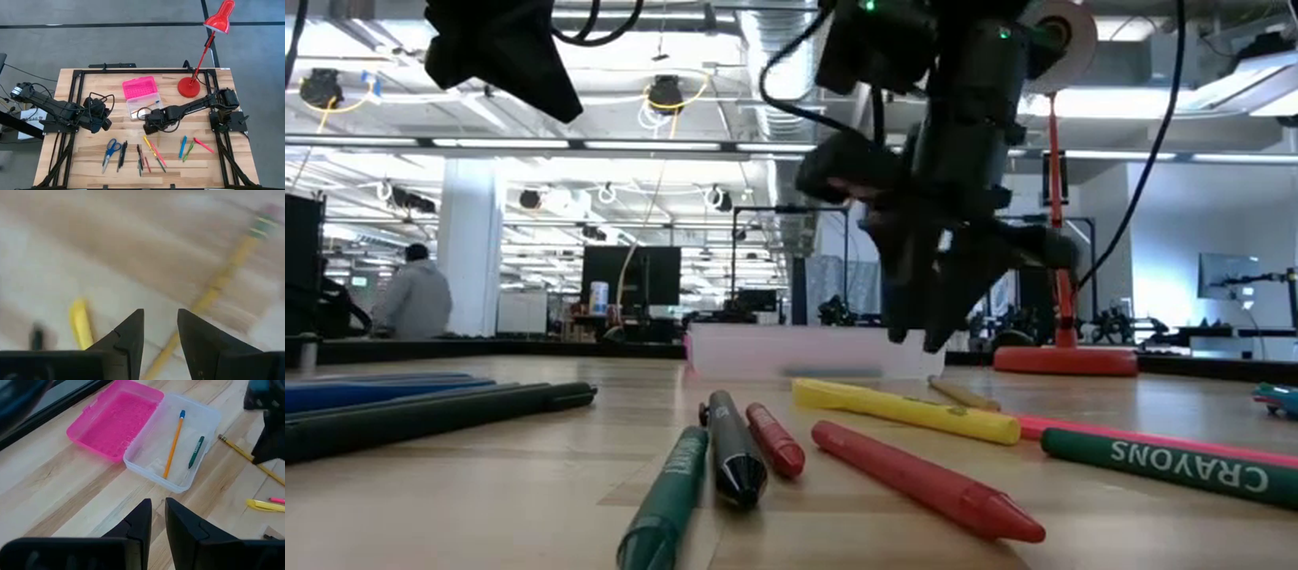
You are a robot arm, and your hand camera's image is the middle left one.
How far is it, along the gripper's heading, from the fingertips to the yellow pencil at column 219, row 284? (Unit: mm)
Looks like 23 mm.
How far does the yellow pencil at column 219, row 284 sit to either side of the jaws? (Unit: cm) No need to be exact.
It's 4 cm right.
